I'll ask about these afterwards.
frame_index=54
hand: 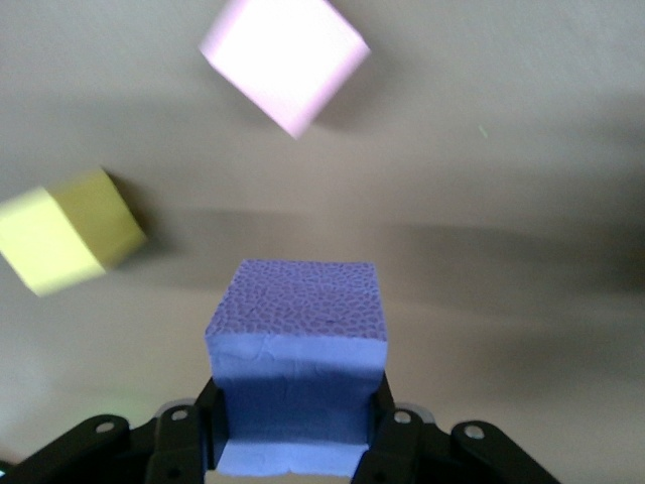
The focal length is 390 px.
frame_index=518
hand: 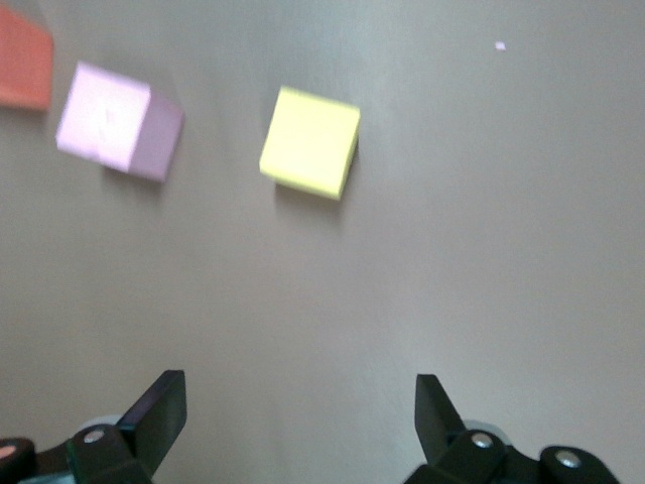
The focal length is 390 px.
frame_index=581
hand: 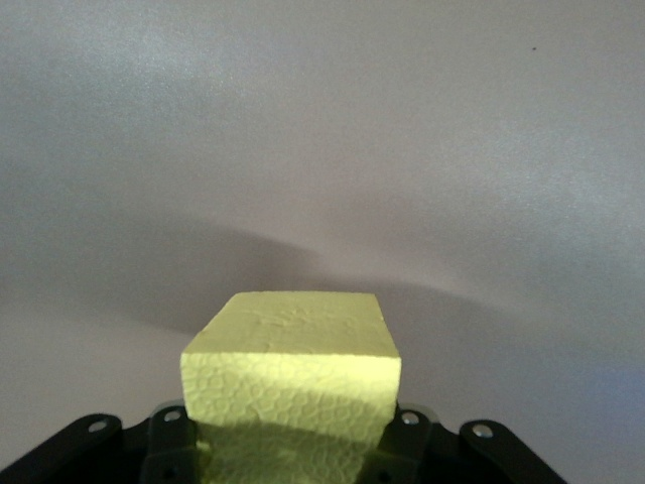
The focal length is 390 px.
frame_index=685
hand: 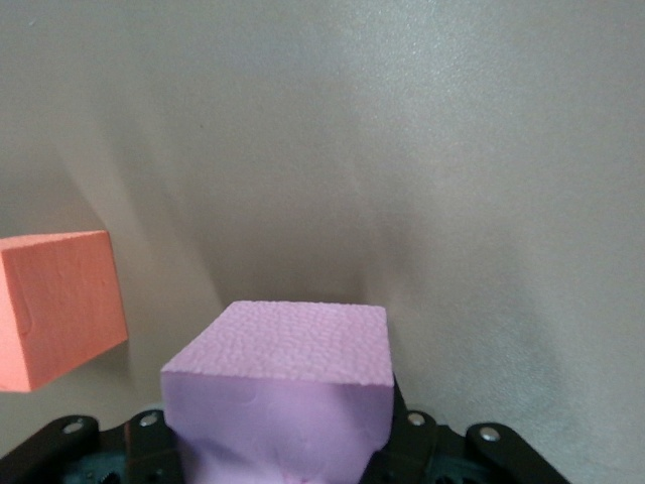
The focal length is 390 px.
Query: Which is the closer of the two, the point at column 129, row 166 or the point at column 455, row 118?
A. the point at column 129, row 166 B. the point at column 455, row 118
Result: B
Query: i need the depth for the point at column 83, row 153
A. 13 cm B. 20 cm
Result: B
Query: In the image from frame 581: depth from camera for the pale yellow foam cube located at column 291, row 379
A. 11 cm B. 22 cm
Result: A
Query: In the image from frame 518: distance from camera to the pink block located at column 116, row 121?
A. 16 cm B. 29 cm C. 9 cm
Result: B
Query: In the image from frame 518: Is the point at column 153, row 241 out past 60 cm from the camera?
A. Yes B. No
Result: B
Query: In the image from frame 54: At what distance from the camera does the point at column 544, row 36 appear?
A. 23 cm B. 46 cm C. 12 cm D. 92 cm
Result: A
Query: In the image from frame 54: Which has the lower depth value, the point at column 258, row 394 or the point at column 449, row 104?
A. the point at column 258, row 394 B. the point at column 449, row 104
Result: A
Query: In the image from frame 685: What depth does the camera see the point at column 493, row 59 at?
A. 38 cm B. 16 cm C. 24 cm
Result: B
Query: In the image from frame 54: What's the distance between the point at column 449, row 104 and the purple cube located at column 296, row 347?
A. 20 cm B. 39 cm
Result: A
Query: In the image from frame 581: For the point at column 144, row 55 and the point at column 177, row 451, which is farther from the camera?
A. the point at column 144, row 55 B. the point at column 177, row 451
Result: A
